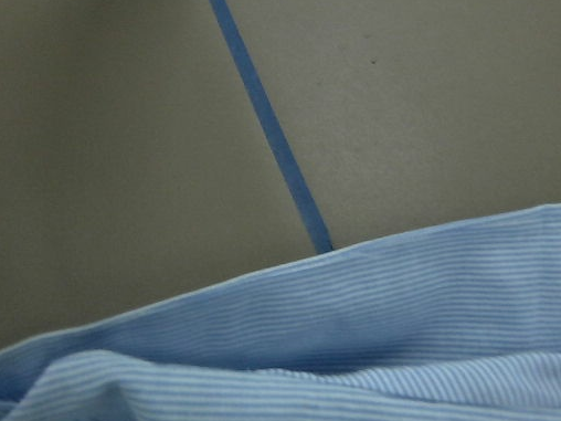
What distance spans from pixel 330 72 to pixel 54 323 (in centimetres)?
20.5

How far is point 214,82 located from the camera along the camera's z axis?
0.31m

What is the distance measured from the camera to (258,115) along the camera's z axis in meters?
0.30

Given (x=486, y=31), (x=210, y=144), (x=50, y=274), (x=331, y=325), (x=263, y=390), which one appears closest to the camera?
(x=263, y=390)

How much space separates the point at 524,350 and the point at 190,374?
143mm

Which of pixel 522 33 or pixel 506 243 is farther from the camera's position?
pixel 522 33

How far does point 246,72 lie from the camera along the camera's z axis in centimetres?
31.4

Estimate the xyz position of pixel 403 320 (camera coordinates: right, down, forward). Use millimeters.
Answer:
(54, 48, 222)

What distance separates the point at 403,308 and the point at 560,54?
0.20 metres

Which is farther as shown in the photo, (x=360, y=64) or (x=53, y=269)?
(x=360, y=64)

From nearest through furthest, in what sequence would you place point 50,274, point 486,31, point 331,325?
point 331,325 < point 50,274 < point 486,31

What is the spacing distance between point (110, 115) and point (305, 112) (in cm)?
11.5

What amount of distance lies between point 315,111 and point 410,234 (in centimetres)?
10.3

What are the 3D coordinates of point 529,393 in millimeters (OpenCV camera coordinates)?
(100, 74, 201)

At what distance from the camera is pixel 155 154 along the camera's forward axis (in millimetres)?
292

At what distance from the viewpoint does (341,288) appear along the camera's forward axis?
221mm

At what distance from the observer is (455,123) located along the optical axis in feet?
0.94

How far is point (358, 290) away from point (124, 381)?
0.10m

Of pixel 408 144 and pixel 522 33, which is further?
pixel 522 33

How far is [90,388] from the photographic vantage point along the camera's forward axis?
0.18m

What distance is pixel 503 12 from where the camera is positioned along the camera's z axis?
12.62 inches

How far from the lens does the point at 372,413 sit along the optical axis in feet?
0.63

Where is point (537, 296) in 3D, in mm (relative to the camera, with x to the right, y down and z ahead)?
(115, 39, 225)
